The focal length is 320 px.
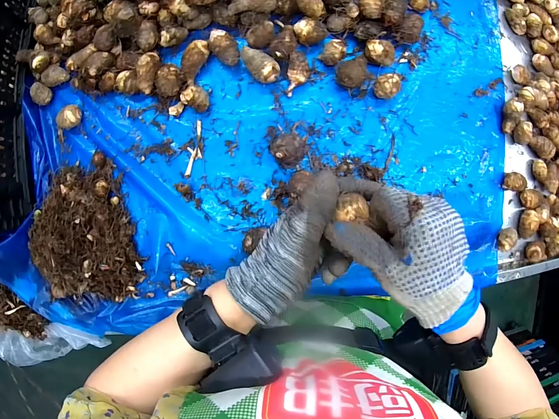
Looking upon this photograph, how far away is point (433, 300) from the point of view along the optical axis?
0.210 m

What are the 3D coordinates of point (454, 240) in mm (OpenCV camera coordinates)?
(135, 21, 216)

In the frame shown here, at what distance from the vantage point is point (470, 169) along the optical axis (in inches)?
17.34

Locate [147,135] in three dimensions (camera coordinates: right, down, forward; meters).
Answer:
(-0.201, -0.117, 0.442)

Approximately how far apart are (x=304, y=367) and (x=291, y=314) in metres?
0.108

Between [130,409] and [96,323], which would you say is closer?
[130,409]

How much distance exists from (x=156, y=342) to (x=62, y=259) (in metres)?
0.258

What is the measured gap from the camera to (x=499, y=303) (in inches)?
51.26

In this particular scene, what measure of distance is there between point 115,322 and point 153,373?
9.47 inches

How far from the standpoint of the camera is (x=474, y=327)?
21.0 centimetres

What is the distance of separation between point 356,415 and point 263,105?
40.0 cm

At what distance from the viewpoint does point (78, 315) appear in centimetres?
43.1

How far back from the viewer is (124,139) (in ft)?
1.446

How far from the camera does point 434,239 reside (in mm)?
203

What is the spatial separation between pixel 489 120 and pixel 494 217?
0.169m

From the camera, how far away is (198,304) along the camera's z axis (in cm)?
23.1

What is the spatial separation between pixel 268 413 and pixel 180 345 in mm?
99

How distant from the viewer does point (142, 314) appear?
43.6 centimetres

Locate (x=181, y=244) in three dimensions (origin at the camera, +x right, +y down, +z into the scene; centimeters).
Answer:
(-14.6, 4.9, 45.1)
